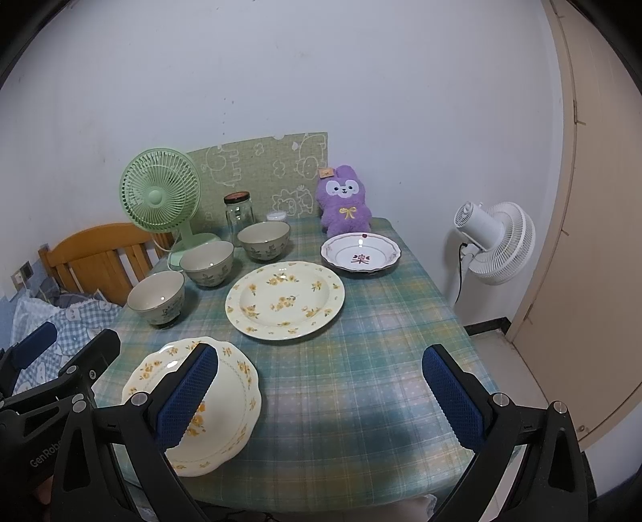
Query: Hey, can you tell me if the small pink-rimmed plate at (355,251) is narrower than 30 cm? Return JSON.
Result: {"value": true}
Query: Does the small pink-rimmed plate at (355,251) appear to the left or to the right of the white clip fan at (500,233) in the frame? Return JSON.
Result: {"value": "left"}
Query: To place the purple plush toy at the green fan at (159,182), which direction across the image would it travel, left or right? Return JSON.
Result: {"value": "left"}
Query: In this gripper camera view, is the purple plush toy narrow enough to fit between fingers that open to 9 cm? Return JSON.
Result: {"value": false}
